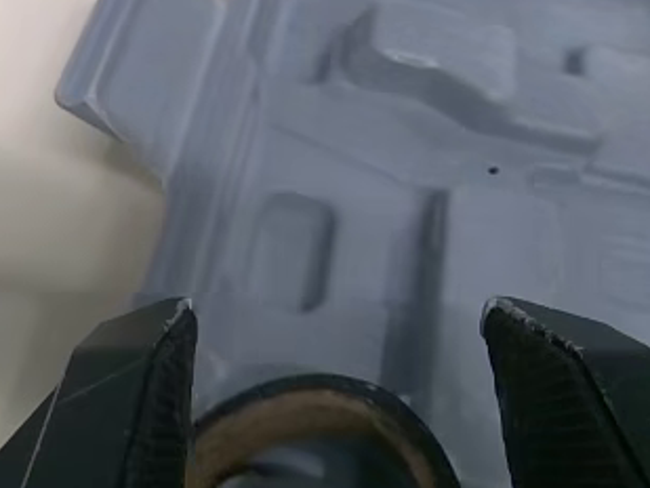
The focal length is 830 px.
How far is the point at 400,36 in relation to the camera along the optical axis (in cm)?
15.4

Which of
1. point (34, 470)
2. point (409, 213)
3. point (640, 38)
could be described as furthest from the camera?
point (640, 38)

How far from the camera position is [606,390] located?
0.07 meters

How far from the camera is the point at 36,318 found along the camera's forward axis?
0.415ft

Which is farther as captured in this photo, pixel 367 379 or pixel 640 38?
pixel 640 38

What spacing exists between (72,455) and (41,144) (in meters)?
0.10

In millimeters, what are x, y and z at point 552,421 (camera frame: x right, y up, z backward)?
(21, -17, -80)

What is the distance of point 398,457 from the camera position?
0.11 metres

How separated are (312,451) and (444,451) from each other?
0.02m

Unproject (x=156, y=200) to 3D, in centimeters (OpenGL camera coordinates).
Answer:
(-3.1, 0.8, -14.7)

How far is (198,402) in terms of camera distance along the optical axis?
0.12 meters

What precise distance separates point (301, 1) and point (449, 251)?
67mm

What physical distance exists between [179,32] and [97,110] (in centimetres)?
2.6

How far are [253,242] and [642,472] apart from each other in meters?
0.08

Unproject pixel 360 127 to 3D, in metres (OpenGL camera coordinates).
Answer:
(0.006, 0.021, -0.151)

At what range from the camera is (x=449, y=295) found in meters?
0.13

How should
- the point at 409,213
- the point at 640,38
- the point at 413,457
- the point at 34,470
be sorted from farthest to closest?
the point at 640,38 → the point at 409,213 → the point at 413,457 → the point at 34,470

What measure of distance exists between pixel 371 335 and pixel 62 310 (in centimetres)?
4.9

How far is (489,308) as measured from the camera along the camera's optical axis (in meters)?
0.10

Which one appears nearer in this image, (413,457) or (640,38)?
(413,457)

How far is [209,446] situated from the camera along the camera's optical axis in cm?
11.3

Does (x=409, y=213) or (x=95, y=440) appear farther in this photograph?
(x=409, y=213)

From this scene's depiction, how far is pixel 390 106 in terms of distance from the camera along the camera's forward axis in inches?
6.10
